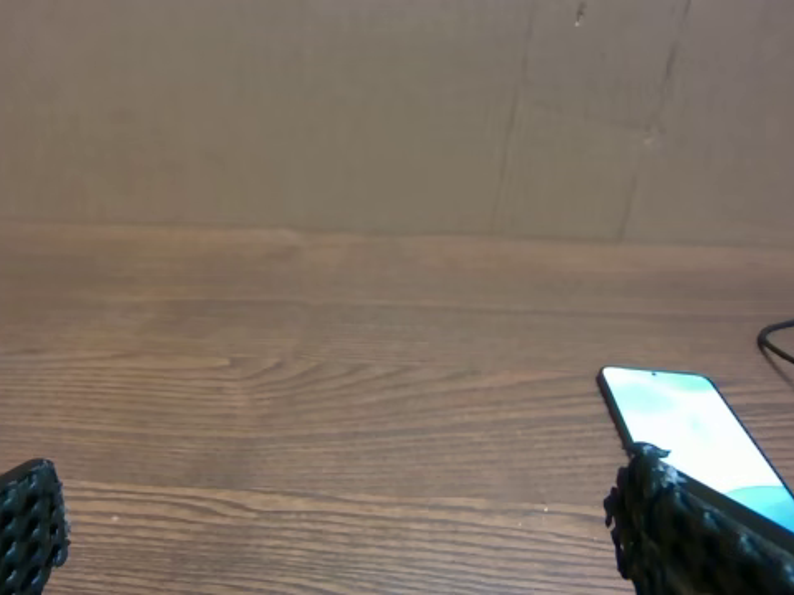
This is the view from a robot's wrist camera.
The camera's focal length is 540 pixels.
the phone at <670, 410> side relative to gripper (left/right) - right
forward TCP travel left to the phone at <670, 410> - 211 millimetres
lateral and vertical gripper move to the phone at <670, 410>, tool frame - 227 millimetres right / 147 millimetres down
